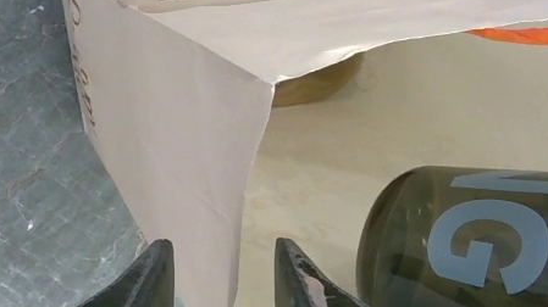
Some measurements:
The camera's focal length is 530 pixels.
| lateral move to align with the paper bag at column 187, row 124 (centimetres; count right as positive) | -1.0 |
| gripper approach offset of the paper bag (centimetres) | 2.6 |
